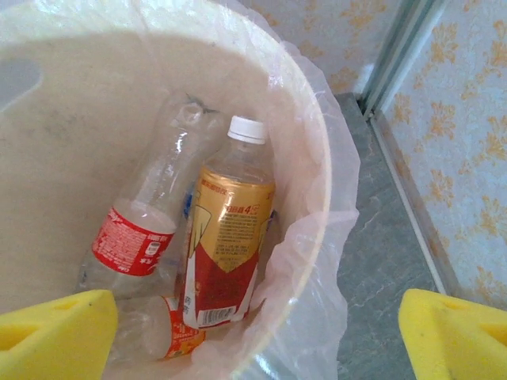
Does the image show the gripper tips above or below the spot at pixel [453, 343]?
The gripper tips appear above the spot at pixel [453, 343] in the image.
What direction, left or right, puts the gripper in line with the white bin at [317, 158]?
Right.
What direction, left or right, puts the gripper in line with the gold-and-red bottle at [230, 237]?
Left.
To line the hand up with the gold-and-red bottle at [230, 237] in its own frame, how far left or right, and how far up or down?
You'd move 0.8 in left and 2.7 in down.
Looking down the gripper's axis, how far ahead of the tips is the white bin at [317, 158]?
Looks like 3.2 in.
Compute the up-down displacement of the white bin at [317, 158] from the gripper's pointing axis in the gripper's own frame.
Just 0.6 in up.
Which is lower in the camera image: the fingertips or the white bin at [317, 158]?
The fingertips are lower in the camera image.
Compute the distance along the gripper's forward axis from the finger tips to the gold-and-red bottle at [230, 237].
5.1 in forward.
